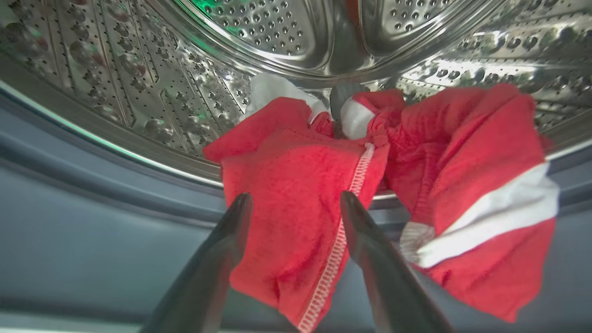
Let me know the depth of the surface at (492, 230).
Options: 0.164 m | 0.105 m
0.105 m
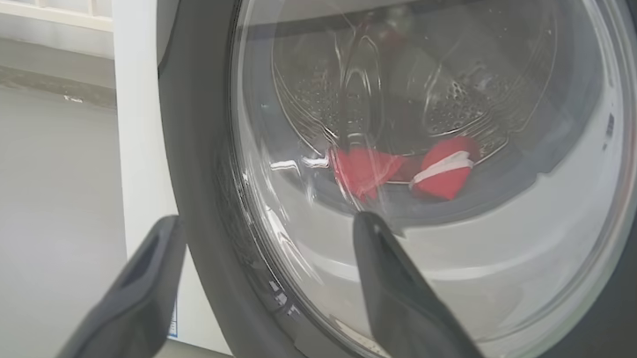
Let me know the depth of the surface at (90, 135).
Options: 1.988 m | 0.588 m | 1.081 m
1.081 m
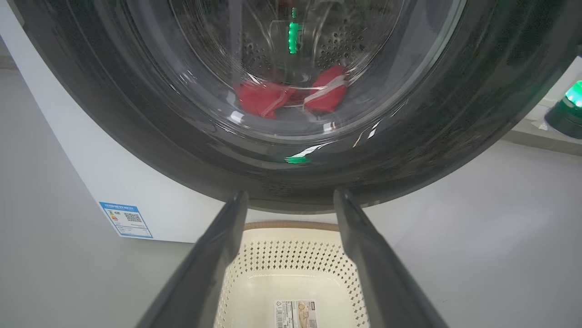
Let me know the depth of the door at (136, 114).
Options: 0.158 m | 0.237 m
0.237 m
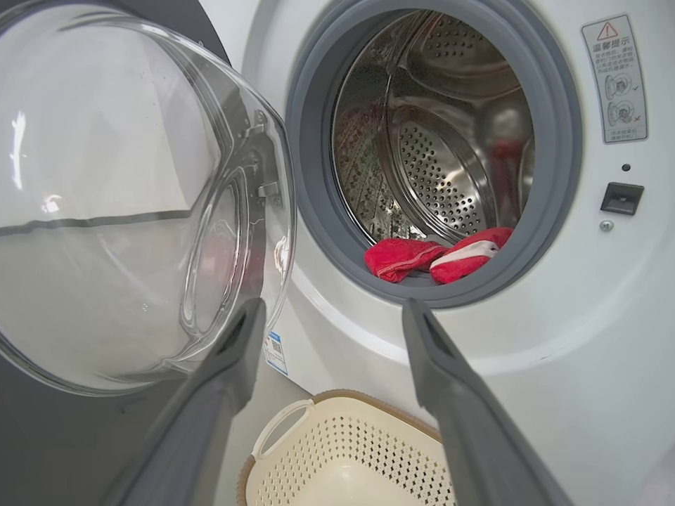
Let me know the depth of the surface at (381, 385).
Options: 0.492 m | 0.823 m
0.492 m
